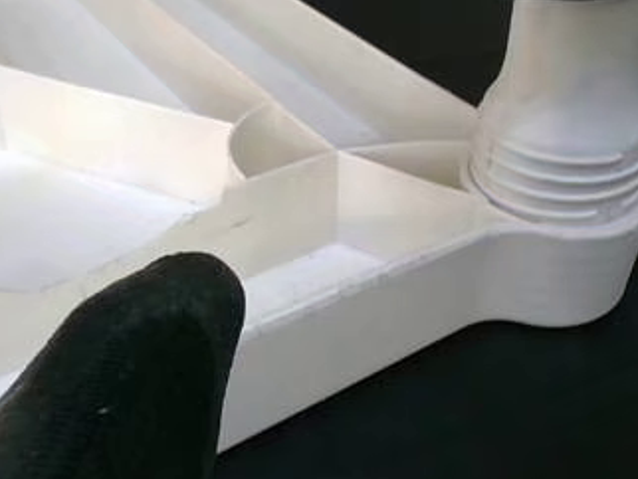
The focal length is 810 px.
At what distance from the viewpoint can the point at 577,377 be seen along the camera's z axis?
0.751ft

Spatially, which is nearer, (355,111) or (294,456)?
(294,456)

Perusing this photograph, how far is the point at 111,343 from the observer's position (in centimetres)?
7.7

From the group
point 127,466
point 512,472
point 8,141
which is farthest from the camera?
point 8,141

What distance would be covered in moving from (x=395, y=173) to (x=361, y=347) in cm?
5.4

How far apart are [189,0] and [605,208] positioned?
10.45 inches

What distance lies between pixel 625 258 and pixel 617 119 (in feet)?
0.151

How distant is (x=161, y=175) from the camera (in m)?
0.294

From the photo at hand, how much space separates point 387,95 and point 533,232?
0.335 feet

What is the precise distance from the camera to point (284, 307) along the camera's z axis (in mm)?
216

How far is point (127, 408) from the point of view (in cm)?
7.3

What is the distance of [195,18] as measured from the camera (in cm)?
40.1

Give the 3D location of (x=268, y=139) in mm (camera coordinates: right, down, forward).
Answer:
(-17, -35, 282)

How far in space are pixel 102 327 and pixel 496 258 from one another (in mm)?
173

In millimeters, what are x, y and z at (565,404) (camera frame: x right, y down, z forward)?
(69, 46, 221)

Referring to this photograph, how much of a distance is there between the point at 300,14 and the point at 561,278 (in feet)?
0.593

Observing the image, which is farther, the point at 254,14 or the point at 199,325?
the point at 254,14

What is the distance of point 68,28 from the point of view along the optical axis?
412 mm

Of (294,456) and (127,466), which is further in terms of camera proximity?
(294,456)

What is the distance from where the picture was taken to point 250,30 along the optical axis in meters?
0.383

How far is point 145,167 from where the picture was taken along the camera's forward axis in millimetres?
296

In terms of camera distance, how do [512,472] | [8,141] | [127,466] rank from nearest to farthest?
[127,466] → [512,472] → [8,141]

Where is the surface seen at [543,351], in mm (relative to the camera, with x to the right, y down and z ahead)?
(67, 34, 238)
